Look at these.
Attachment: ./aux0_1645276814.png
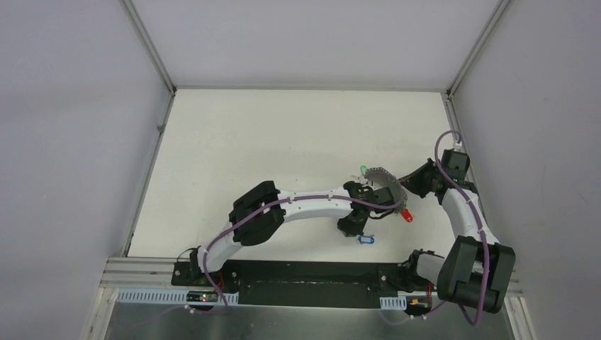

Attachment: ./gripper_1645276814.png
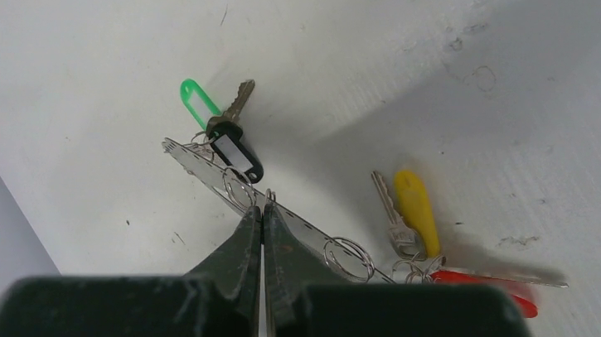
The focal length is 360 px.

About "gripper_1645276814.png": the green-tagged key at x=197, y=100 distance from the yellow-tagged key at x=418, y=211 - 0.166 m
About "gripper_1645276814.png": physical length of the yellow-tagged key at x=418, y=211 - 0.049 m
